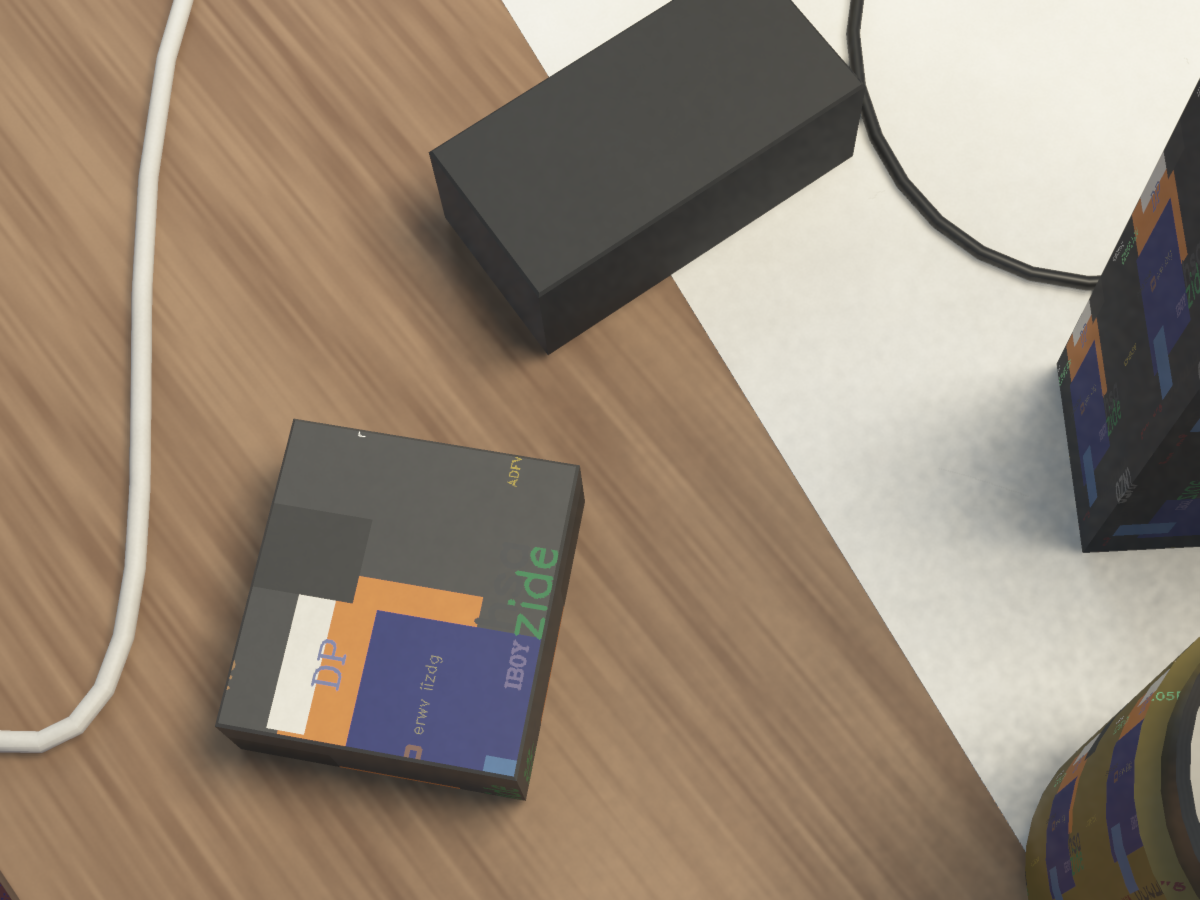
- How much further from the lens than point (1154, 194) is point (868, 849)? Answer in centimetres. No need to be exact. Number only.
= 6
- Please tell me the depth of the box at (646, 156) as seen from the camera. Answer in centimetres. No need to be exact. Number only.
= 49
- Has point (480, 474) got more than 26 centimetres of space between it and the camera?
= yes
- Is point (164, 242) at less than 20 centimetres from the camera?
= no
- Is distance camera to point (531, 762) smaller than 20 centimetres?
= no
